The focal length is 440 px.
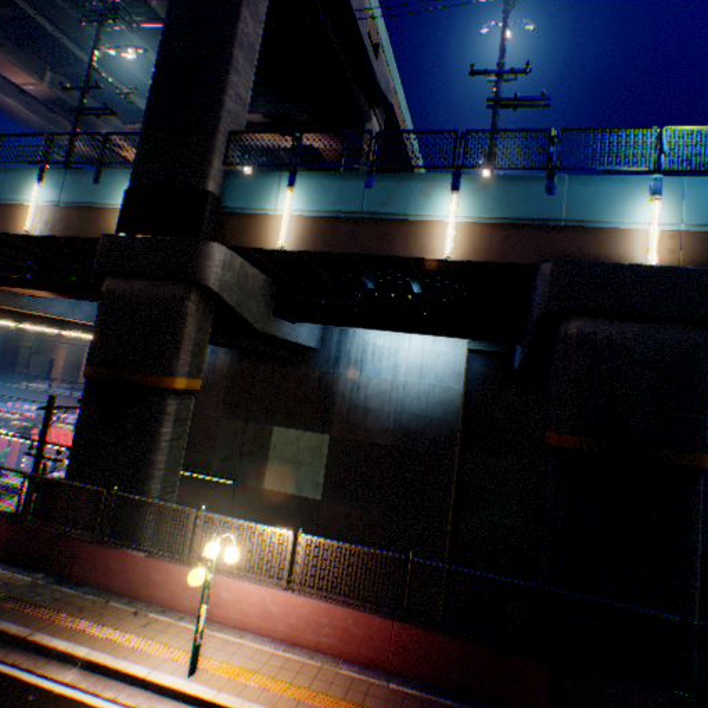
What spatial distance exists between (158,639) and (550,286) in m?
11.5

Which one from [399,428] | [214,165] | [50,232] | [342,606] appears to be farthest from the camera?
[399,428]

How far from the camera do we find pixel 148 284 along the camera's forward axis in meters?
13.9

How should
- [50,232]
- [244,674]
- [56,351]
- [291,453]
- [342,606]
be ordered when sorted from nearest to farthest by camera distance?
[244,674] → [342,606] → [50,232] → [291,453] → [56,351]

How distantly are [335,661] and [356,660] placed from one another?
421 millimetres

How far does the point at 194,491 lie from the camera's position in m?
23.6

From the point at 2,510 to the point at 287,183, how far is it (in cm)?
1204

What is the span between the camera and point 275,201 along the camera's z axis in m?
13.8

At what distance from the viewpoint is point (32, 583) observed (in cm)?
1141

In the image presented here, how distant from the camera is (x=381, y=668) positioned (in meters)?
9.32

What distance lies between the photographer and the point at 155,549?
1104cm

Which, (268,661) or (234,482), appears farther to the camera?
(234,482)

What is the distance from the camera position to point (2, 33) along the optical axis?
28.4 metres

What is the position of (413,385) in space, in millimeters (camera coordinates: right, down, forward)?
(2851, 1417, 20832)

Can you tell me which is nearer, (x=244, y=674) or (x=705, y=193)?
(x=244, y=674)

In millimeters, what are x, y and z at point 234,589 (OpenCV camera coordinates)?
(-2589, 5150, 10404)

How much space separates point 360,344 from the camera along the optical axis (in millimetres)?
21779

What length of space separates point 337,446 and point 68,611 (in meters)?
12.5

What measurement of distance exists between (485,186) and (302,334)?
1089 cm

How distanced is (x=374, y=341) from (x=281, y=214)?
932cm

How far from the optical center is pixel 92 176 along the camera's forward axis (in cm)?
1598

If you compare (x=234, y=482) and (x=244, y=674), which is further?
(x=234, y=482)

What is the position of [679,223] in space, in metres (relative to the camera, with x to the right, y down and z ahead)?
(8.19, -3.29, 10.37)
